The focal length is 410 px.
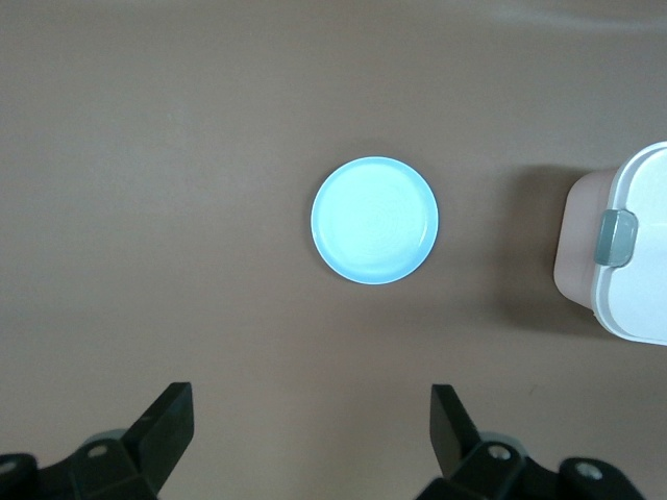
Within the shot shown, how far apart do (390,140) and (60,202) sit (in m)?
0.494

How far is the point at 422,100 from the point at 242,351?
0.465 meters

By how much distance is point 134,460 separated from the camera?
4.33 inches

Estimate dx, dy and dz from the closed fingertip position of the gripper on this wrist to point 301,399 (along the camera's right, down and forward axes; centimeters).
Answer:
(-4.5, 16.6, 47.1)

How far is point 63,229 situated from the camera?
0.594m

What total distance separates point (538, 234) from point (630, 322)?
0.607ft

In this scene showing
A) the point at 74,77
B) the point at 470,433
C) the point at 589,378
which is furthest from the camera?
the point at 589,378

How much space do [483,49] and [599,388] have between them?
56.1cm

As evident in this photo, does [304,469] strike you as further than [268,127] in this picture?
Yes

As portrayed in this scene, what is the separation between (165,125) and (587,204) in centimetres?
59.8

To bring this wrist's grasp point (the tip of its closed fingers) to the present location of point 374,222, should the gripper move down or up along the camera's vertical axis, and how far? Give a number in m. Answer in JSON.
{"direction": "up", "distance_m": 0.110}

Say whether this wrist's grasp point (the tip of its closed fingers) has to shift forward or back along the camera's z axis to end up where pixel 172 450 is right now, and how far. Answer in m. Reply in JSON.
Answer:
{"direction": "back", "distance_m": 0.031}

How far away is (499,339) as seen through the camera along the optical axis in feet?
2.079

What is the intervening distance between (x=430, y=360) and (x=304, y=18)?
0.545 m

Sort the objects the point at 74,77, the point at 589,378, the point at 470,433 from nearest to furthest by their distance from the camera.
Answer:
the point at 470,433 < the point at 74,77 < the point at 589,378

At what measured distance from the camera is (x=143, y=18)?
0.566 meters

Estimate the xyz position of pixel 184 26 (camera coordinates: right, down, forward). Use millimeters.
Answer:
(-216, -324, 569)

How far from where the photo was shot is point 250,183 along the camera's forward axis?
59.6 centimetres

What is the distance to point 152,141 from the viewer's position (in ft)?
1.918

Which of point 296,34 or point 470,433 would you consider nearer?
point 470,433

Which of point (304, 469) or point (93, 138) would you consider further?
point (304, 469)

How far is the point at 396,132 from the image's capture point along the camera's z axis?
595mm

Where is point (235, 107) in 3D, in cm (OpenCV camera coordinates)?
(-14.7, -21.3, 58.3)

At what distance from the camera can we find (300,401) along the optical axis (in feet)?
2.084

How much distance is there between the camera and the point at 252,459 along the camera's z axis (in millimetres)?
644

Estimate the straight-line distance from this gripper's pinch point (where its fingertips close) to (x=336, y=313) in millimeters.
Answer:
458

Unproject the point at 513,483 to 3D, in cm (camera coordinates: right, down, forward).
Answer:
(4.2, 5.4, 9.4)
